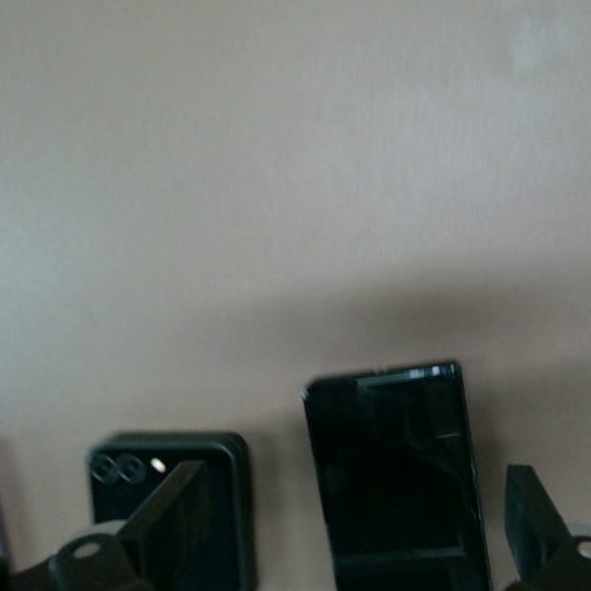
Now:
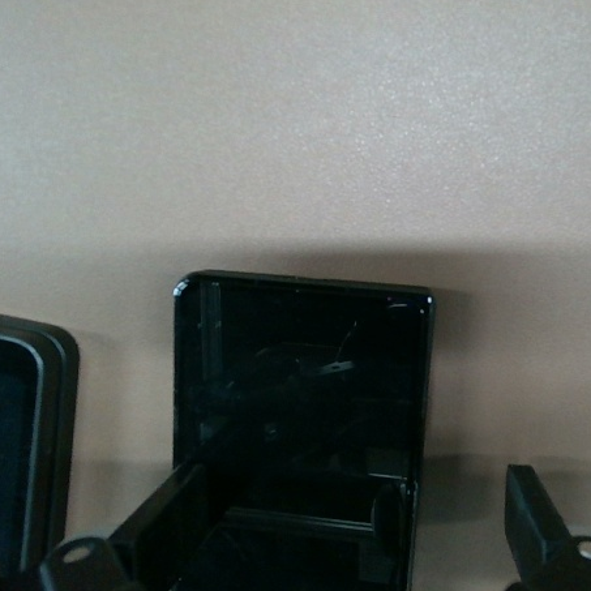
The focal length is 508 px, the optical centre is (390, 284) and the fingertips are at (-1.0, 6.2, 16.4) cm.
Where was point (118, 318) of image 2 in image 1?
[266, 417]
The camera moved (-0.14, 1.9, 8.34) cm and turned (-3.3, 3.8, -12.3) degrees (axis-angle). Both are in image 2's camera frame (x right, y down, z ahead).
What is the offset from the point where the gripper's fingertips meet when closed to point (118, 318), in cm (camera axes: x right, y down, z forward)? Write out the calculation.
In image 1: (266, 417)
Lens distortion: small
Without the rotation = (266, 417) rotated by (3.3, -3.8, 12.3) degrees = (209, 356)
Shift in x = 209 - 118 = 91 px
Pixels from centre = 209 - 390 = -181 px
Depth = (focal length * move right - pixels from centre * move ahead) / shift = (508 * (-0.14) - (-181) * 8.34) / 91 = (-71.12 - (-1509.54)) / 91 = 1438.42 / 91 = 15.8 cm
Right of the camera = (x - centre x) * depth / focal length = (118 - 390) * 15.8 / 508 = -8.5 cm
Down from the camera = (y - centre y) * depth / focal length = (318 - 284) * 15.8 / 508 = 1.1 cm
Offset = (right, down, depth) - fingertips = (-8.5, 1.1, 15.8) - (-1.0, 6.2, 16.4) = (-7.5, -5.1, -0.6) cm
Between the fingers? no
